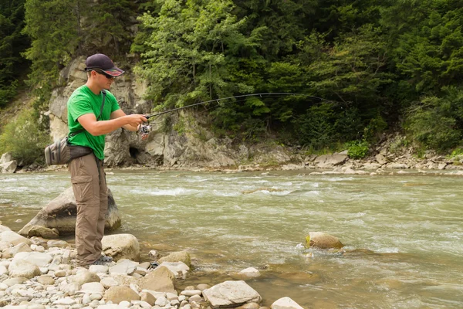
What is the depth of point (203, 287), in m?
3.13
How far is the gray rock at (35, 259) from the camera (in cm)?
349.6
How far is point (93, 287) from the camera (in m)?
2.85
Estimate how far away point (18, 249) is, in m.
3.84
